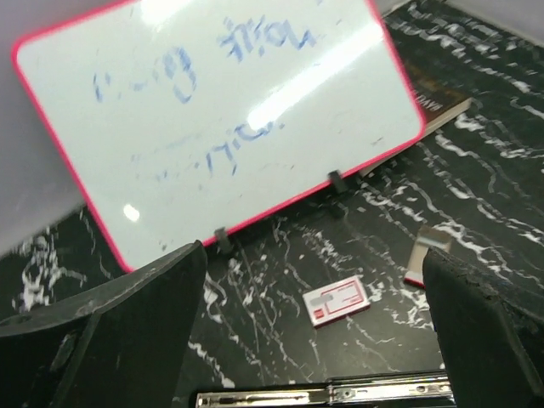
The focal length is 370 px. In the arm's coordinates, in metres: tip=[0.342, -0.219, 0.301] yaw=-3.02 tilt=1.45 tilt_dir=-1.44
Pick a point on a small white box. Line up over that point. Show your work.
Small white box: at (335, 301)
Where the gripper would land: (334, 369)
Offset right in the image: about 0.003 m
Offset up in the image: about 0.071 m
Image right, in the arm's axes = (cos(yaw), sin(yaw)) = (cos(-3.02), sin(-3.02)) = (-0.993, -0.121)
Image up, in the arm's axes = (-sin(yaw), cos(yaw)) = (0.121, -0.993)
Move = offset right * image right + offset up * image up = 0.003 * (-0.993, -0.121) + 0.071 * (0.121, -0.993) = (0.006, -0.071) m
Goal = tip + move = (0.342, -0.219) + (0.006, -0.071) = (0.348, -0.290) m
Length of the move = sqrt(0.006^2 + (-0.071)^2) = 0.071 m
Lined up before moving (within 0.02 m)? 0.071 >= 0.02, so no
